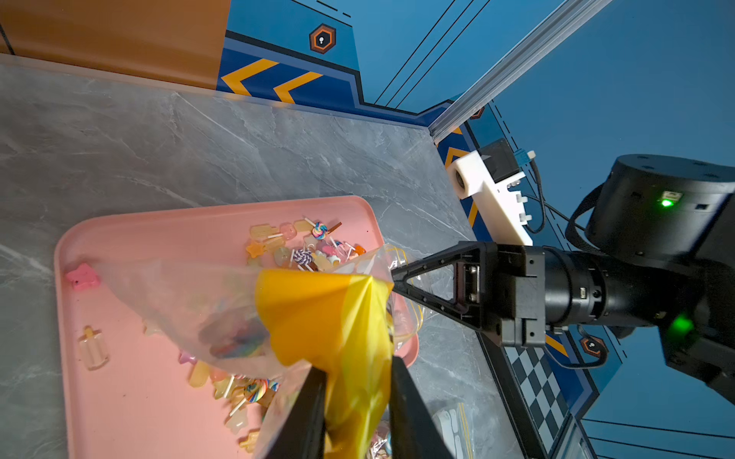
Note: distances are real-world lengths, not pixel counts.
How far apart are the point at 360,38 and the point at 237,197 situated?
31.0 cm

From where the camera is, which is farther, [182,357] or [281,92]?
[281,92]

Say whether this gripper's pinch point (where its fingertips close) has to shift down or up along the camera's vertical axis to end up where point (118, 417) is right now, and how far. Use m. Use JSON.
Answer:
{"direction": "down", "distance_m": 0.100}

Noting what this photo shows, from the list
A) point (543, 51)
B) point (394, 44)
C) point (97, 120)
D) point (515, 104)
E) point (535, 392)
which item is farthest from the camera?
point (515, 104)

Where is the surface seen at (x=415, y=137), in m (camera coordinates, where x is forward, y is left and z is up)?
(0.665, -0.143, 0.213)

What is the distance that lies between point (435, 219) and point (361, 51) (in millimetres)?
345

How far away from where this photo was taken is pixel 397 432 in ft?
0.24

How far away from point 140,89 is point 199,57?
0.09 m

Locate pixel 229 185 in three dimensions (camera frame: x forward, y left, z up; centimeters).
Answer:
(34.6, 17.4, 5.1)

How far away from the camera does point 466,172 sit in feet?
0.69

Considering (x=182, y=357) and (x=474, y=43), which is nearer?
(x=182, y=357)

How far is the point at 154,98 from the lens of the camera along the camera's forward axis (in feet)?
1.09

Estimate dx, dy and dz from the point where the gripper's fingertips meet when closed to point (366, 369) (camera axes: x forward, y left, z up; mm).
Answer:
(-23, -2, 12)

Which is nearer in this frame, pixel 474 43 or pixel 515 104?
pixel 474 43

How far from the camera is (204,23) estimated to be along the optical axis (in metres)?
0.32

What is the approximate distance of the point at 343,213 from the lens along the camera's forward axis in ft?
1.42

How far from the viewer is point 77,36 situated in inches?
11.44

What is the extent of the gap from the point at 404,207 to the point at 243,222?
319 millimetres

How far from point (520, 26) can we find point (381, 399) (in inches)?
27.58

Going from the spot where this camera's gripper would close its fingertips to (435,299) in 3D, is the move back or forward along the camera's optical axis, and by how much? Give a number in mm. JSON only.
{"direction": "forward", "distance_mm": 122}

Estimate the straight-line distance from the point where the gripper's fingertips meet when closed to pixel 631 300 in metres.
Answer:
0.22

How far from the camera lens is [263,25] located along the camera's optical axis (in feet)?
1.16

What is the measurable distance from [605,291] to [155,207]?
0.43 meters

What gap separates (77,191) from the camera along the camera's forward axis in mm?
256

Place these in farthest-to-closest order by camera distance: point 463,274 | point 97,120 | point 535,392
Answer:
point 535,392 → point 97,120 → point 463,274

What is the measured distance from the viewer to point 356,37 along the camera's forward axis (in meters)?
0.42

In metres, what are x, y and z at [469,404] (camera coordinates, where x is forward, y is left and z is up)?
(0.440, -0.188, -0.286)
